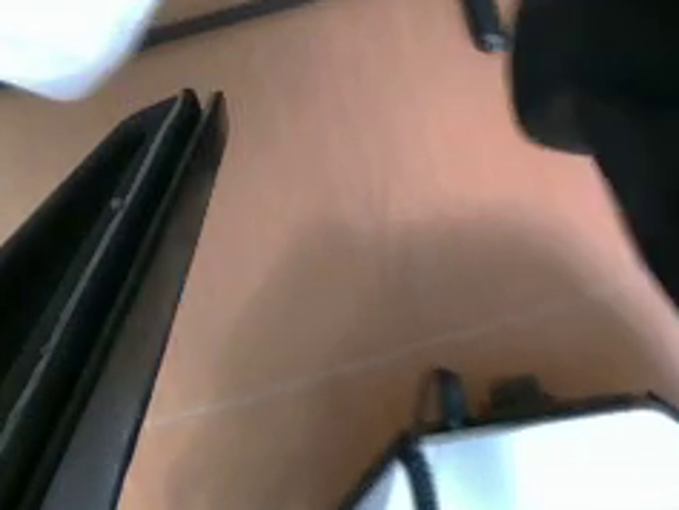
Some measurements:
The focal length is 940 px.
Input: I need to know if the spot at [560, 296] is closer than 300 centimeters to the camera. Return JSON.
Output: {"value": true}
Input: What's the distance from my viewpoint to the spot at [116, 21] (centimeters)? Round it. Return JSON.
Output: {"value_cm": 79}
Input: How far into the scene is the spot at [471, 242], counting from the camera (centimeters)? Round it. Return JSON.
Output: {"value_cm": 112}
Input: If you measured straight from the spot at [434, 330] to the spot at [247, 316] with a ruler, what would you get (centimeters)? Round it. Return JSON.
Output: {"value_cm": 22}
